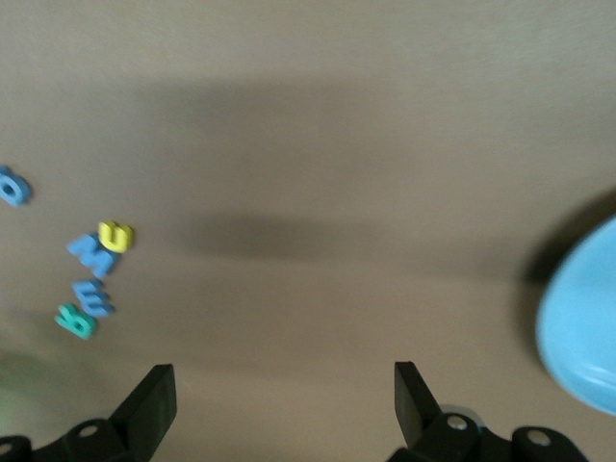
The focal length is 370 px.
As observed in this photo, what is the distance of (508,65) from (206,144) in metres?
0.21

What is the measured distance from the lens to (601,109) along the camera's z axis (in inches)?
9.08

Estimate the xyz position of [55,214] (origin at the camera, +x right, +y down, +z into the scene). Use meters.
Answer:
(-0.227, -0.016, 0.328)

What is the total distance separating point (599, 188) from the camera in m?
0.25

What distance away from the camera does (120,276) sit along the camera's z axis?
344mm

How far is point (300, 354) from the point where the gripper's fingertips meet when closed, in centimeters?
19.0

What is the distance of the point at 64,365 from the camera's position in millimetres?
407

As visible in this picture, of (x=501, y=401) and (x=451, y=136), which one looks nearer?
(x=451, y=136)

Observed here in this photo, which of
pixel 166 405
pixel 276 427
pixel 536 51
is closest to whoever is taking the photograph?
pixel 166 405

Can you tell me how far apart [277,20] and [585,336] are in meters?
0.32

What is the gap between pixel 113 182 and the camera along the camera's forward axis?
1.003 feet

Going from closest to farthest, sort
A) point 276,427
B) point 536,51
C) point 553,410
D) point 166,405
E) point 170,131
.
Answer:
point 166,405
point 536,51
point 170,131
point 553,410
point 276,427

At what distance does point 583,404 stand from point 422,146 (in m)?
0.27

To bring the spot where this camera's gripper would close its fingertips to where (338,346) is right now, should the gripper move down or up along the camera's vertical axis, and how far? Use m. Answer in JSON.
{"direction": "down", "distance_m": 0.043}

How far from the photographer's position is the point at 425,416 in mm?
113

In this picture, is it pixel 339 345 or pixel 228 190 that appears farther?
pixel 339 345

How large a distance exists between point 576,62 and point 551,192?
8.2cm

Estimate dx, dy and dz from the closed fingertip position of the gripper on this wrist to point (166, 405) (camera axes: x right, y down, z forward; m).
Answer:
(-0.043, 0.006, -0.024)

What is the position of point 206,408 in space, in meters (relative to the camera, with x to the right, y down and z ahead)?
(-0.111, 0.189, 0.397)

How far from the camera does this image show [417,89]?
0.24 meters

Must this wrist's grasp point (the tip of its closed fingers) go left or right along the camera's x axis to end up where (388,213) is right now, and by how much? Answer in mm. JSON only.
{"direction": "right", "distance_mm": 69}

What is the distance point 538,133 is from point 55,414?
1.887ft

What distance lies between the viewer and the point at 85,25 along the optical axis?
259mm

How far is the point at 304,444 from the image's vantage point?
39.4 centimetres

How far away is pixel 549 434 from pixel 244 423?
0.36 meters

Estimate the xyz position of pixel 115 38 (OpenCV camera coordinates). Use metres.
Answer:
(-0.137, -0.137, 0.260)

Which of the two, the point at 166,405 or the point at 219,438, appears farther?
the point at 219,438
